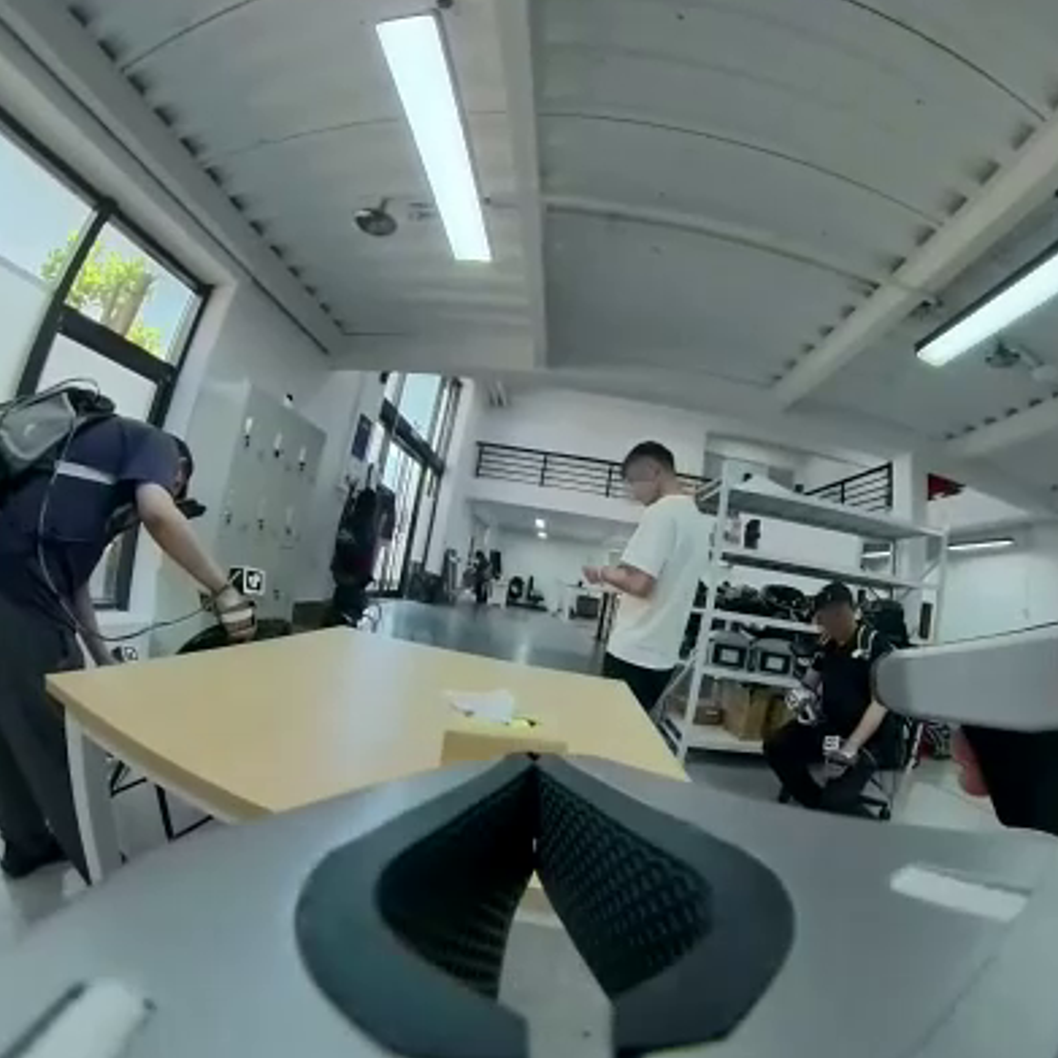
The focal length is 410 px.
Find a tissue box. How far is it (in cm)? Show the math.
Location: (469, 740)
Endpoints: (445, 740), (553, 730)
Size in pixels = √((553 - 445)² + (740 - 730)²) = 108 px
Real size ≈ 14.0 cm
Distance from the camera = focal length · real size / size in pixels = 410 · 14.0 / 108 = 53.1 cm
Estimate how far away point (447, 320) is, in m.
2.782
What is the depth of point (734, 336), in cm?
235.3
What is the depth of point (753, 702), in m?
2.357
